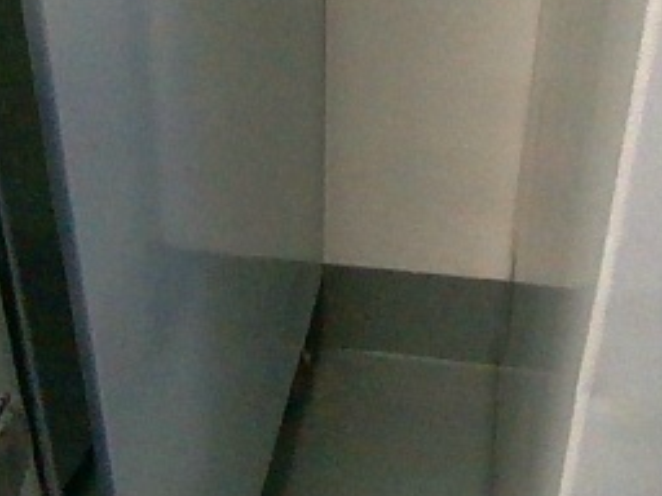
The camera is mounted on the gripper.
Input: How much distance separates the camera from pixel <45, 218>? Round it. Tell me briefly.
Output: The camera sees pixel <45, 218> at a depth of 33 cm.
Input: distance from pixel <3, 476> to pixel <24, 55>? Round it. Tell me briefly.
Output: A string stretched from pixel <3, 476> to pixel <24, 55> would measure 23 cm.
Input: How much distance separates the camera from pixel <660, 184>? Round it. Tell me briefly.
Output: Pixel <660, 184> has a depth from the camera of 25 cm.
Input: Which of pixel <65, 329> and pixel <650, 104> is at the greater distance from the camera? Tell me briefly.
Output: Seen from the camera, of pixel <65, 329> and pixel <650, 104> the further one is pixel <65, 329>.
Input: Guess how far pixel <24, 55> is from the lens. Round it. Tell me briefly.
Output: The range from the camera to pixel <24, 55> is 30 cm.
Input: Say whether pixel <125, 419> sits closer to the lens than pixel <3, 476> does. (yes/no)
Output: no
